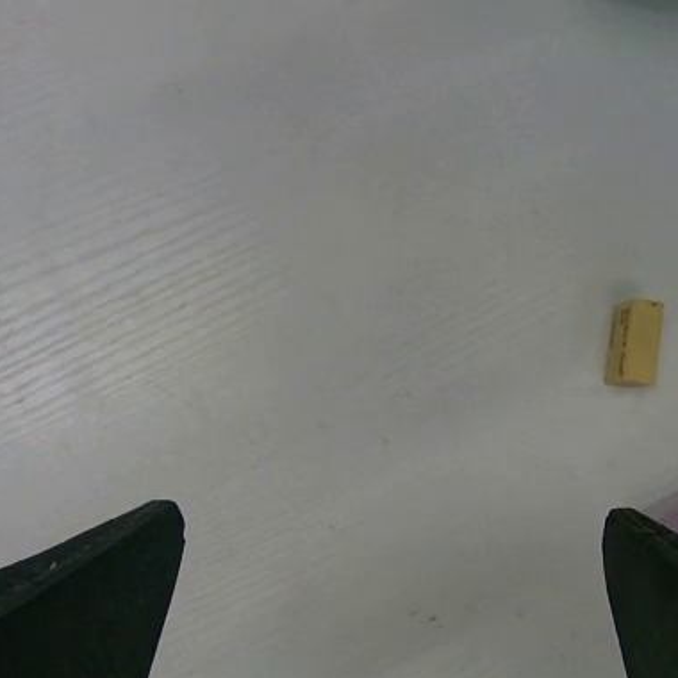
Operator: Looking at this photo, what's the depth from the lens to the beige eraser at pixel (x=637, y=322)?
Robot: It's 26.4 centimeters away.
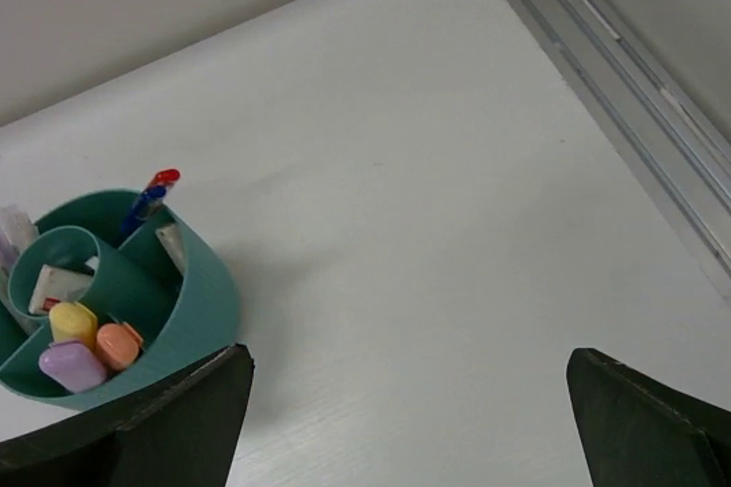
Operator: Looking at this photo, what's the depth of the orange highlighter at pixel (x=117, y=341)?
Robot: It's 28.8 centimeters away.
